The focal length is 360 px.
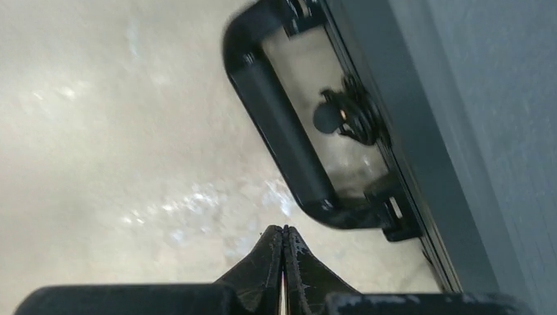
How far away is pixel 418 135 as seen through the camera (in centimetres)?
12.4

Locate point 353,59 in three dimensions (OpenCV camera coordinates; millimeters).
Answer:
(31, -40, 149)

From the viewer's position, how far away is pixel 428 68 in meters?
0.114

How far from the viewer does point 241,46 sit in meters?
0.189

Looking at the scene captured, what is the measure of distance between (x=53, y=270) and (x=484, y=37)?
30.0 centimetres

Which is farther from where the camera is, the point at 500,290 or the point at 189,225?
the point at 189,225

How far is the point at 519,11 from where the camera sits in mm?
109

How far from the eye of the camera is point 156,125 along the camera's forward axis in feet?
0.744

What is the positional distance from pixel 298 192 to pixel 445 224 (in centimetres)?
9.5

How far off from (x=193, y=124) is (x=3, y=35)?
0.120 metres

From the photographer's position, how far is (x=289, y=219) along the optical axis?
0.792 feet

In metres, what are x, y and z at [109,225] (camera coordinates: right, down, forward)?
(-0.117, 0.047, 0.248)

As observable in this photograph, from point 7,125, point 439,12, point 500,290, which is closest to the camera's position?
point 439,12

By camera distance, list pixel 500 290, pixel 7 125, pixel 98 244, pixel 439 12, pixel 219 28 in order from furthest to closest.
pixel 98 244
pixel 7 125
pixel 219 28
pixel 500 290
pixel 439 12

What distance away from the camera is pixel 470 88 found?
0.379ft

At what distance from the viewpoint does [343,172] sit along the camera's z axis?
0.227 m

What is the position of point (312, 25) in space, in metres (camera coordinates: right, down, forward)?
(0.016, -0.060, 0.164)

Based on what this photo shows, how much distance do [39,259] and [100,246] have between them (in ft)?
0.157

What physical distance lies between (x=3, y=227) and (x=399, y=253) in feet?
0.914

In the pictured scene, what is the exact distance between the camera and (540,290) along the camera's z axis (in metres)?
0.136

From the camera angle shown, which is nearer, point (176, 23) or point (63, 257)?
point (176, 23)

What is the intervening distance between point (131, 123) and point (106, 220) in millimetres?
73
